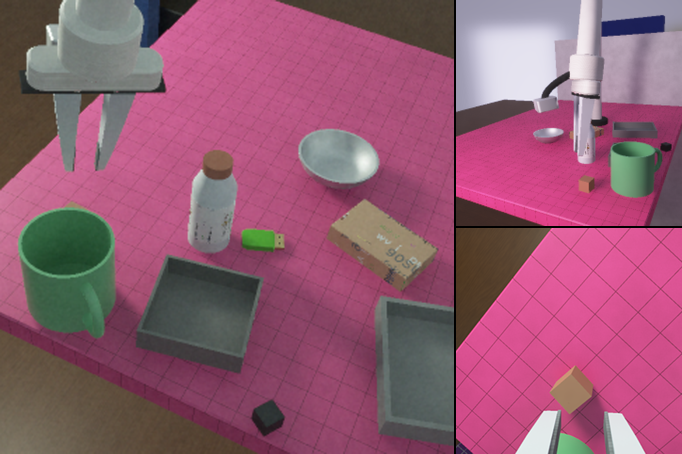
In camera coordinates, the cube @ [572, 390] has a depth of 15.4 cm.
The camera is separated from point [498, 419] by 19.8 cm.
The camera sees point [511, 452] at a depth of 20.1 cm.
From the camera's viewpoint, the closer of point [523, 360] and point [468, 263] is point [523, 360].
